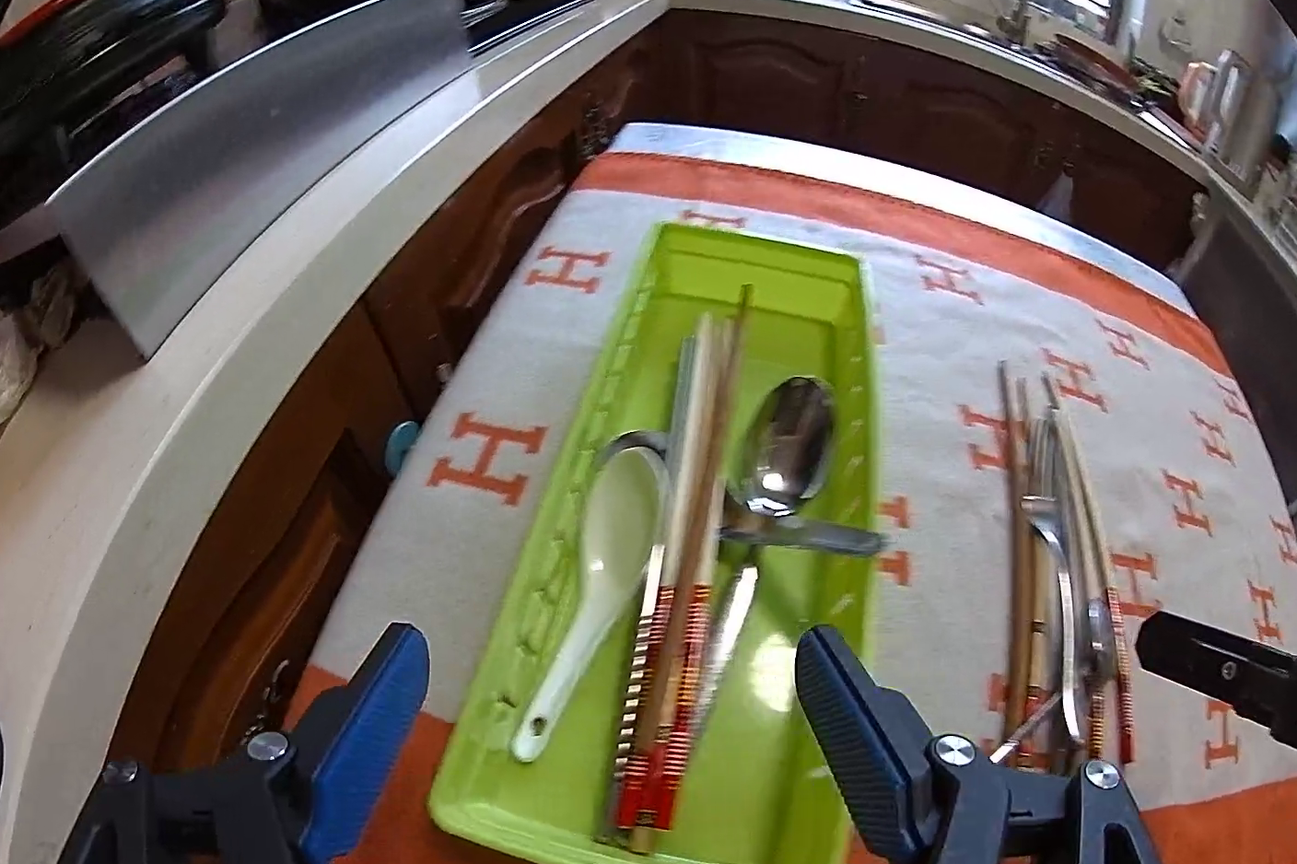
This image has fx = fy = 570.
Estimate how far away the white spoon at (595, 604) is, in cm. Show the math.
Actual span ≈ 10.3 cm
Edge pixels: (562, 712), (643, 449)
Apparent span = √((643 − 562)² + (712 − 449)²) = 275 px
Depth = focal length × actual span ÷ apparent span = 570 × 10.3 ÷ 275 = 21.3 cm
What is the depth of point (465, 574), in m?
0.232
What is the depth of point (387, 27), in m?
0.252
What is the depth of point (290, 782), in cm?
6.6
